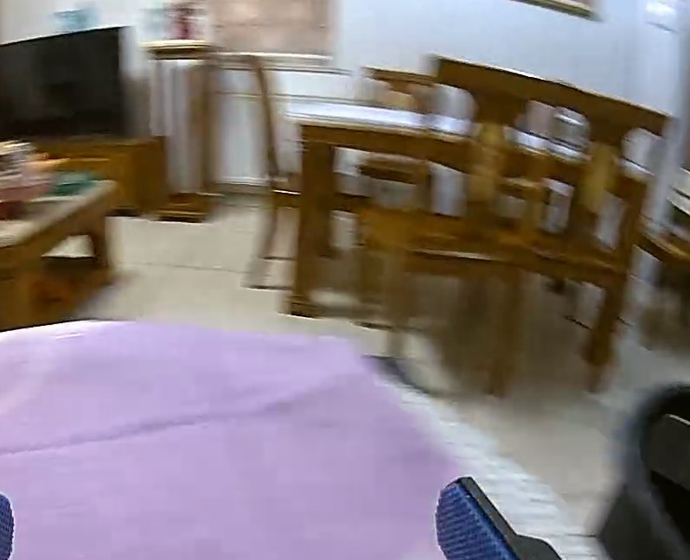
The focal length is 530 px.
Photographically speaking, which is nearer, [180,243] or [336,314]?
[336,314]

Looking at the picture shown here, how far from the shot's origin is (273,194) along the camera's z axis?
2.184 m

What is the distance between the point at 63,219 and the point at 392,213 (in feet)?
3.890

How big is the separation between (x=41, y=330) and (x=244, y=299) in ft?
6.132

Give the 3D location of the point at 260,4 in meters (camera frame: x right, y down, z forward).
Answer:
(-0.468, -1.865, 3.238)

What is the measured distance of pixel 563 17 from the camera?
3.148 meters

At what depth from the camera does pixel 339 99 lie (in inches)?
135.92

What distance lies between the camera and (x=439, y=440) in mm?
301

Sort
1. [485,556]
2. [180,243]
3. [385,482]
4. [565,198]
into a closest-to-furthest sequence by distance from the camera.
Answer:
[485,556] < [385,482] < [565,198] < [180,243]

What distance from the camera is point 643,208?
5.518 ft

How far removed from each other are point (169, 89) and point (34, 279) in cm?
203.5

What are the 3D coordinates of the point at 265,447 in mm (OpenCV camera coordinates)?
(-43, 94, 288)

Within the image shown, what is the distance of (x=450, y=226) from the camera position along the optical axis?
163.9cm

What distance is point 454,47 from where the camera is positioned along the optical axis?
3306 millimetres

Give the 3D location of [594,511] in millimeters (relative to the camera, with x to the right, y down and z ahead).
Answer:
(725, 595, 1269)

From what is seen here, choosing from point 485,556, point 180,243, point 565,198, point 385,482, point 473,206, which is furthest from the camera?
point 180,243

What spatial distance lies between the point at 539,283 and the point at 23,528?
113.55 inches

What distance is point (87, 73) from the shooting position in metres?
3.012

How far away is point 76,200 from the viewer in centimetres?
187.7

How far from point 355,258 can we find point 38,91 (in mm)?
2414

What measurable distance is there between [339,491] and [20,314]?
1.645 m

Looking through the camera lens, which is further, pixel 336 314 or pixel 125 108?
pixel 125 108

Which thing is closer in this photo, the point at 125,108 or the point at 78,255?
the point at 78,255
